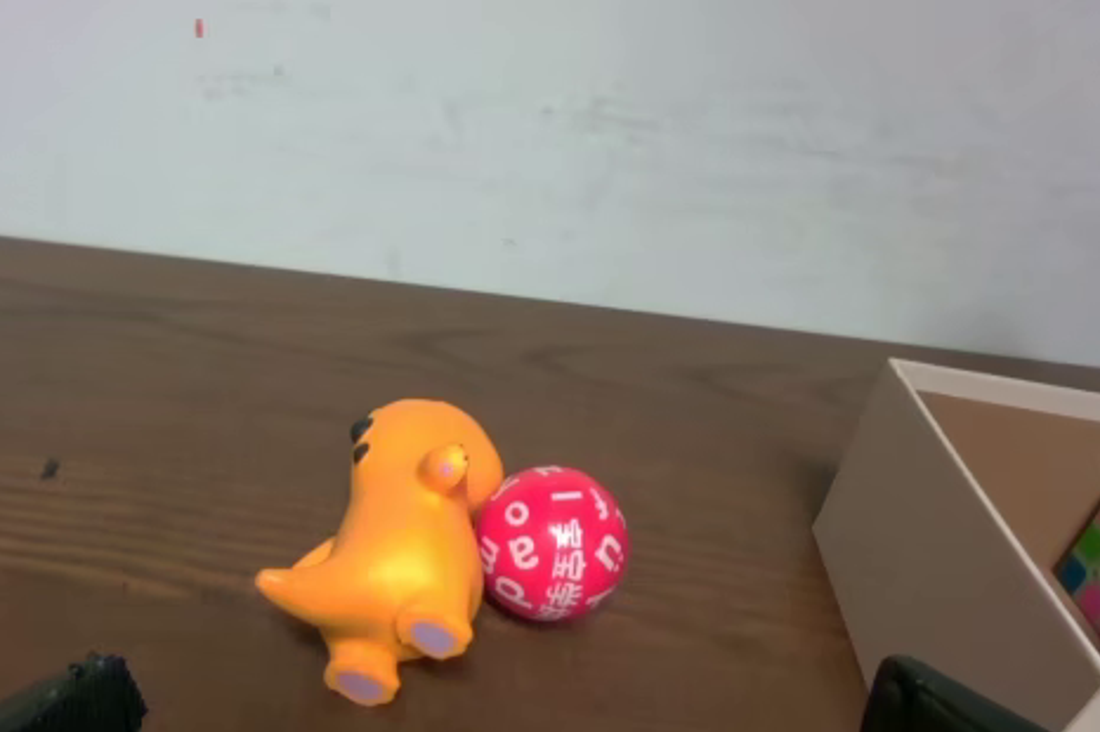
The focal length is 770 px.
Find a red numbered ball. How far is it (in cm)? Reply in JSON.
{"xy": [553, 530], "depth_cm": 29.2}
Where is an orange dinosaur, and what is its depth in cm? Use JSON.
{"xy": [383, 586], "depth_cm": 25.4}
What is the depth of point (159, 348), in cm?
48.4
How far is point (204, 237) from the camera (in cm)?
59.6
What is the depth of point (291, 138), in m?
0.552
